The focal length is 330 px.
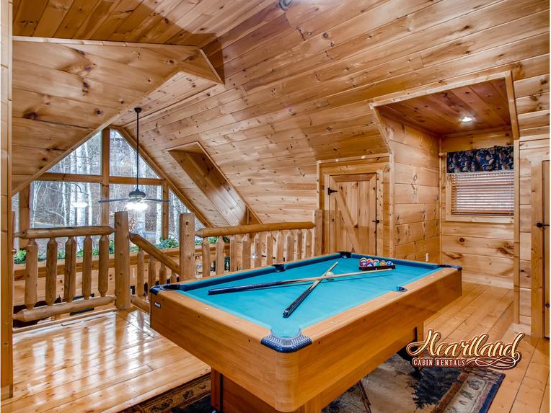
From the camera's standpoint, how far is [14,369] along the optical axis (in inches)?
87.3

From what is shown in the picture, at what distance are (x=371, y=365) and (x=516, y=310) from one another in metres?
2.16

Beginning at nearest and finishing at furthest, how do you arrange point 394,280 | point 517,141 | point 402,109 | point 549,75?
1. point 394,280
2. point 549,75
3. point 517,141
4. point 402,109

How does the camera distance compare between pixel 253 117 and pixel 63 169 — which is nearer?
pixel 253 117

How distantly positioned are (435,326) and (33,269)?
3.63 m

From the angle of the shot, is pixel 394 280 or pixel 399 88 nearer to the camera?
pixel 394 280

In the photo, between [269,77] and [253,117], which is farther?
[253,117]

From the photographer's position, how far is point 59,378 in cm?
213

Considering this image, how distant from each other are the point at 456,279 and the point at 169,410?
6.54 feet

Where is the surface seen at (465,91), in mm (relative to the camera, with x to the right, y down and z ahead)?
(1819, -1105, 3142)

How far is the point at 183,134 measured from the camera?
5.44 m

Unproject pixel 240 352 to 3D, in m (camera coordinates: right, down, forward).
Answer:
(-0.13, 0.54, 1.21)

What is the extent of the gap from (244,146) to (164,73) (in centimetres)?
188

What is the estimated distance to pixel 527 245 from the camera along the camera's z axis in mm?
3053

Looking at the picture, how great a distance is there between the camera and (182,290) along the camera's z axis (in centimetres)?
181

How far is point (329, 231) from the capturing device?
14.8ft

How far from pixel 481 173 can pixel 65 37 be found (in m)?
5.18

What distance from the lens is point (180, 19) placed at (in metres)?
2.63

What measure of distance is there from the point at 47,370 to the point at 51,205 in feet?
14.8

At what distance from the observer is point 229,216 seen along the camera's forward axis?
23.4 feet

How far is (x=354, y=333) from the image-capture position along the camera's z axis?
133 centimetres

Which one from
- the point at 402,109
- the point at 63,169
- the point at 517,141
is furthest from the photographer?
the point at 63,169

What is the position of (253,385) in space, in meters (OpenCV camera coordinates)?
(-0.08, 0.64, 1.17)
